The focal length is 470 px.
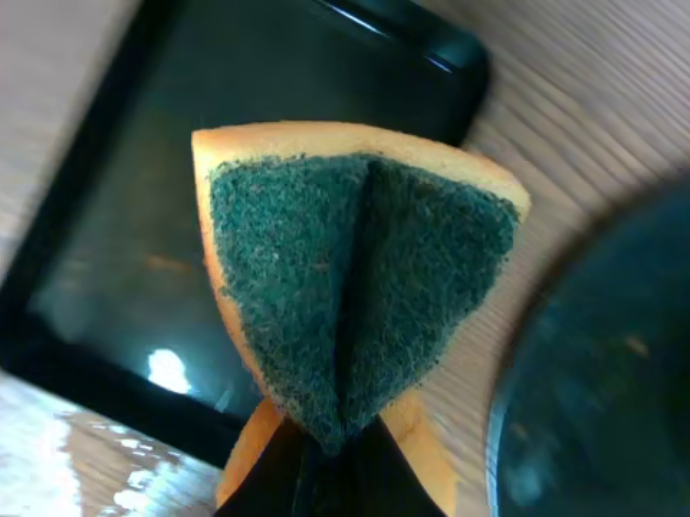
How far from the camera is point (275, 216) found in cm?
7.0

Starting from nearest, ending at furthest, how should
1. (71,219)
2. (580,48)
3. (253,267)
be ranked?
(253,267)
(71,219)
(580,48)

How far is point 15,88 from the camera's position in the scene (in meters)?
0.262

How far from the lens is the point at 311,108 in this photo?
279 mm

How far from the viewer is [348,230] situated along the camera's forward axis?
0.074m

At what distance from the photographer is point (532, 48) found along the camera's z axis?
294 millimetres

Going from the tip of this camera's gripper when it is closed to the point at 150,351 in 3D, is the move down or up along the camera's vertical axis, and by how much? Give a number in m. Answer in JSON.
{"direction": "down", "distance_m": 0.022}

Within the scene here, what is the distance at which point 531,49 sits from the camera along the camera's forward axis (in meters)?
0.294

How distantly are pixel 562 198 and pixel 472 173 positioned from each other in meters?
0.261

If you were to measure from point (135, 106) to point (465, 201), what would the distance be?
0.833 feet

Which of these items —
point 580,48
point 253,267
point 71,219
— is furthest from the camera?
point 580,48

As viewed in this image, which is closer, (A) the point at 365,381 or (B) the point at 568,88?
(A) the point at 365,381

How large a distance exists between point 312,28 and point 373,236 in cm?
24.3

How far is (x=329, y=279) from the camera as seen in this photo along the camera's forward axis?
74 millimetres

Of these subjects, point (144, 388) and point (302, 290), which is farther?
point (144, 388)

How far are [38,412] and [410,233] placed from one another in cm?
30.0

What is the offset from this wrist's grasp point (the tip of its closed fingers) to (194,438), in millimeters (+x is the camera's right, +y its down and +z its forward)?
(-82, 69, 168)

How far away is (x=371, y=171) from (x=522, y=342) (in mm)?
261

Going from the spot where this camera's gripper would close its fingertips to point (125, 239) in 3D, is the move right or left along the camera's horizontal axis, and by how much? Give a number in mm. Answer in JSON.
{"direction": "left", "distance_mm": 126}

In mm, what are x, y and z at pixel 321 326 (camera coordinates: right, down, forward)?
(-4, 11, 73)

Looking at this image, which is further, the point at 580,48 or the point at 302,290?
the point at 580,48

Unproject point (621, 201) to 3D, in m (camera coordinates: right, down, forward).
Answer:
(0.180, -0.037, 0.307)

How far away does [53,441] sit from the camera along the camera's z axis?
0.278 metres

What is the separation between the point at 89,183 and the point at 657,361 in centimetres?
37.5

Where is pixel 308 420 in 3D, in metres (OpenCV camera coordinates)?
(-0.006, 0.025, 0.072)

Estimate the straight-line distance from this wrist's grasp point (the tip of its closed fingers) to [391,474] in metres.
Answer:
0.033

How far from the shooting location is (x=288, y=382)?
0.071m
